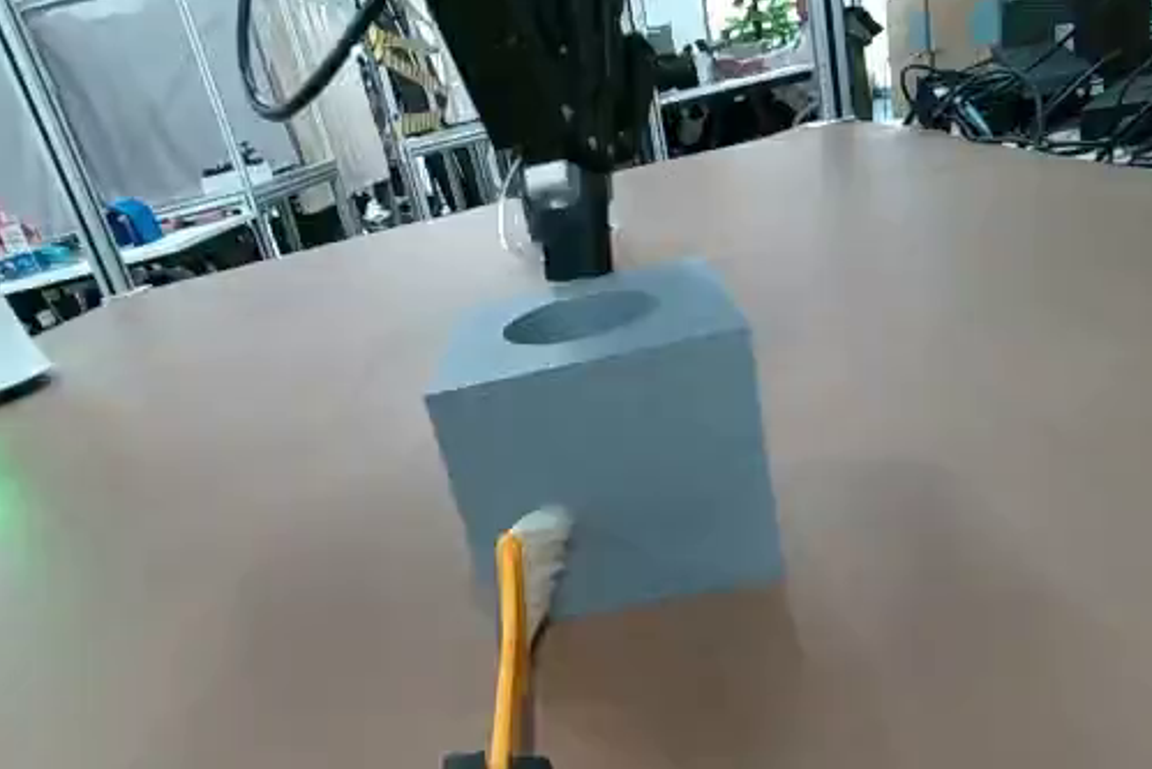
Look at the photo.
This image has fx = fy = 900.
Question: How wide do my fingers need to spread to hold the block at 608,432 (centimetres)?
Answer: 8.8 centimetres

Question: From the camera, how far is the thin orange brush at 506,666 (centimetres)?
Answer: 16.2 centimetres

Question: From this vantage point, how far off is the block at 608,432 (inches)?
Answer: 9.6 inches

